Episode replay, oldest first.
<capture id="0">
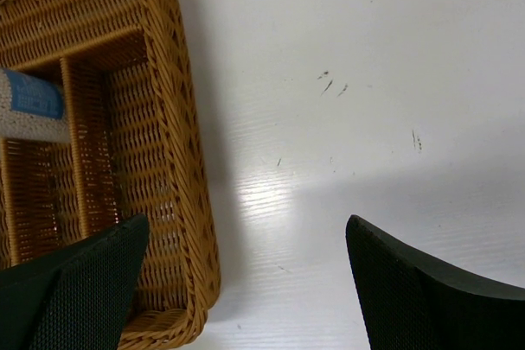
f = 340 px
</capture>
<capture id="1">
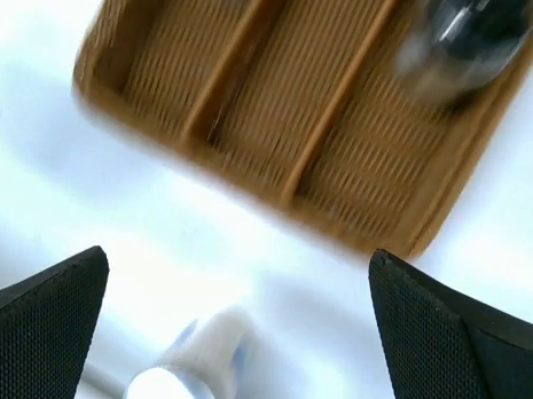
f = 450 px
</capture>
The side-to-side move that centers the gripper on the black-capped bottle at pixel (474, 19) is 12.8 centimeters to the right.
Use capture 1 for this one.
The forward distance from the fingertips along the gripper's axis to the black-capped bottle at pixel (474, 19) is 15.7 centimeters.
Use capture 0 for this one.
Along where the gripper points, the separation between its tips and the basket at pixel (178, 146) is 11.1 centimeters.
